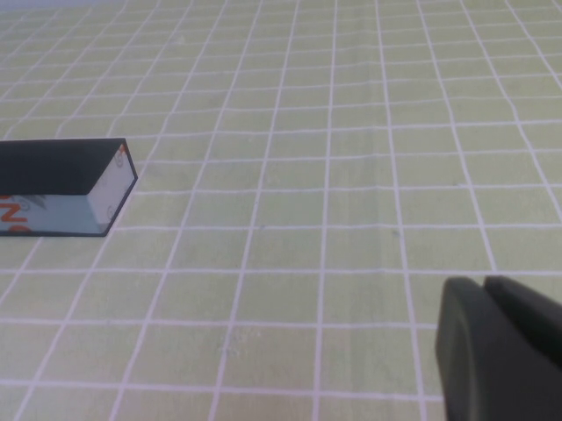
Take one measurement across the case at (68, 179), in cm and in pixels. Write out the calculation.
Actual size ≈ 7.6 cm
Opposite edges: (68, 139), (68, 236)
Apparent size = 236 - 139 = 97 px
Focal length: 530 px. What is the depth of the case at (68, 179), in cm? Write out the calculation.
Depth = focal length · actual size / apparent size = 530 · 7.6 / 97 = 41.5 cm
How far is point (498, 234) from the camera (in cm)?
34.5
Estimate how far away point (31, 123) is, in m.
0.528
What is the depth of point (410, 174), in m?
0.402
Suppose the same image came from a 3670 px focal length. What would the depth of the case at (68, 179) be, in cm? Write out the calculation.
Depth = focal length · actual size / apparent size = 3670 · 7.6 / 97 = 287.5 cm
